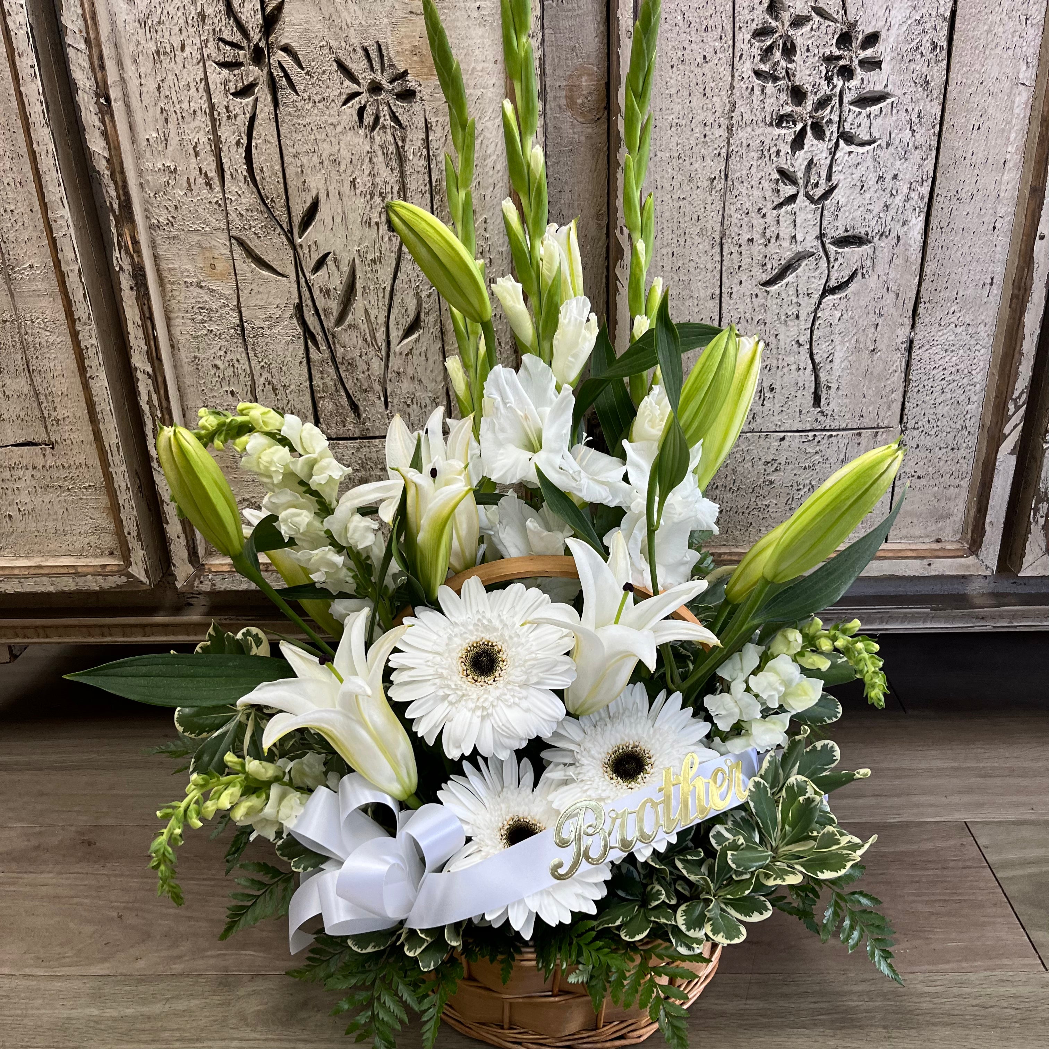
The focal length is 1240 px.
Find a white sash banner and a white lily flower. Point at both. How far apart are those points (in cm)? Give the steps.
White sash banner: at (496, 880), depth: about 75.6 cm
White lily flower: at (344, 707), depth: about 75.2 cm
Difference across the image: about 14.0 cm
Depth difference = 75.6 - 75.2 = 0.4 cm
Distance = sqrt(difference across the image^2 + depth difference^2) = sqrt(14.0^2 + 0.4^2) = 14.0 cm
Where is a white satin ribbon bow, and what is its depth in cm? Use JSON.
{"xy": [365, 860], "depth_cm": 75.8}
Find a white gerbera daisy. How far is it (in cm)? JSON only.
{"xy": [483, 668], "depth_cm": 76.2}
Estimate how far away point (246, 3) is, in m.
0.941
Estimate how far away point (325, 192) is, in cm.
99.5
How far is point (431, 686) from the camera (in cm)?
76.0
